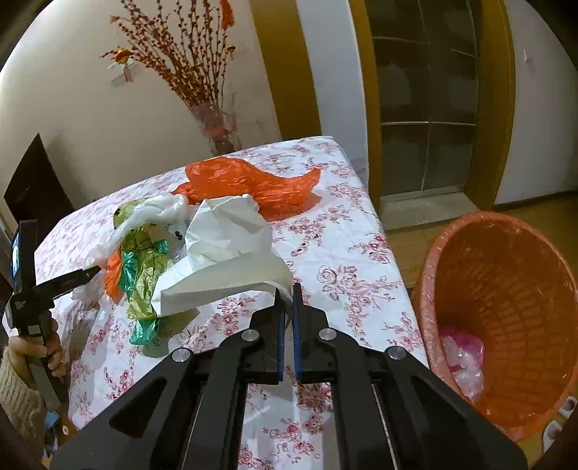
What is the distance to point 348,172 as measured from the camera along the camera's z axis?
1.067 feet

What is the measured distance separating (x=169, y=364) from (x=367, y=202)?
0.851 ft

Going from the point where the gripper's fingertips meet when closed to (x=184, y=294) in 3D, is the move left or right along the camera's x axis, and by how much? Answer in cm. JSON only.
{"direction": "left", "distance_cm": 4.7}

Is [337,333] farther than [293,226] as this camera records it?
No

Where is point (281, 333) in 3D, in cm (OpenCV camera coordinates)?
(-0.3, 4.0, 8.4)

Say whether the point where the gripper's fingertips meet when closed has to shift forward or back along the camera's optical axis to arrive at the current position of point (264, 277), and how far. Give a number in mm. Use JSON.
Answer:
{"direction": "back", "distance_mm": 25}

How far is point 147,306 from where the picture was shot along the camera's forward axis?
0.156 meters

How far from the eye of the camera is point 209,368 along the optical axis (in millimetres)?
65

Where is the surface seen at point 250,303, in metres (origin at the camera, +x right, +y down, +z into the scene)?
(-0.034, 0.059, 0.187)

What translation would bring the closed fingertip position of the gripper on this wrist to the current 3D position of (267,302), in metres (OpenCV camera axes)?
(-0.019, 0.021, 0.056)

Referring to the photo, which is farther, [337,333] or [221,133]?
[221,133]

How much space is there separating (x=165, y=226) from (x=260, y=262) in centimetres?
14.4

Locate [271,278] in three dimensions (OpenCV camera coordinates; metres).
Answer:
(-0.008, 0.021, 0.106)

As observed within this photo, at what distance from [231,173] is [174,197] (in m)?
0.073

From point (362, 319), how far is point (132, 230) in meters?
0.227

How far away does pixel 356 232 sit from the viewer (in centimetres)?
22.8

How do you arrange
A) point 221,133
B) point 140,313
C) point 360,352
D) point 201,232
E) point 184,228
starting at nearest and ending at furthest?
point 360,352, point 201,232, point 140,313, point 184,228, point 221,133

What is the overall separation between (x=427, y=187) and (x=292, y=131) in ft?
3.555

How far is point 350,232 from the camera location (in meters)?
0.229

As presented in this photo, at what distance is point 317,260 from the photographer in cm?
21.1

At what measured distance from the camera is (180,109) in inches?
28.22

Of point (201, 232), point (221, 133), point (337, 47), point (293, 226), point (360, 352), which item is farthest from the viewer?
point (337, 47)

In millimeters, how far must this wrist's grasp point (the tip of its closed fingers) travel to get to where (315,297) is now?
58

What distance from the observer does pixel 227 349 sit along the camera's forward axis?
0.226ft

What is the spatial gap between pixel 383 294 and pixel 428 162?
1.411 meters

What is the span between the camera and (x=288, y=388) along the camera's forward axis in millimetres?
128

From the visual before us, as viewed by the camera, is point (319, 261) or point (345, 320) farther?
point (319, 261)
